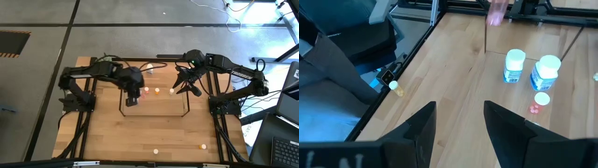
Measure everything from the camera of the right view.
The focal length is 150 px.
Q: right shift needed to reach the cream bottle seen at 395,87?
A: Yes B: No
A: B: No
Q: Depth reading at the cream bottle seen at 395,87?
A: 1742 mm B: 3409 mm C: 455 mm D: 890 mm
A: C: 455 mm
